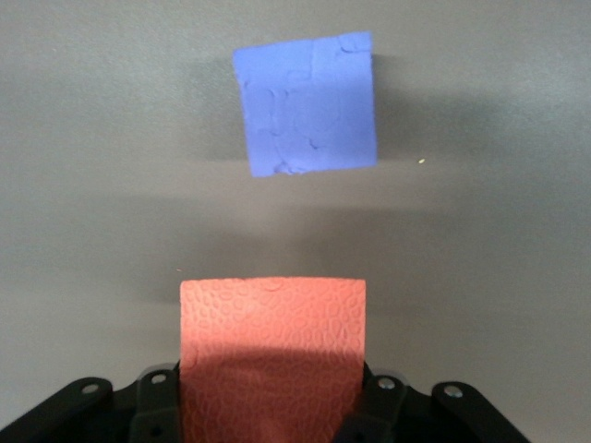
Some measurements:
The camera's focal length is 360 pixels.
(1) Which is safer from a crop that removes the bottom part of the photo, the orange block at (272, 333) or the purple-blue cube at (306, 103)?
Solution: the purple-blue cube
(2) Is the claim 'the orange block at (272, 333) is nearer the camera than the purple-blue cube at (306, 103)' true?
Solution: yes
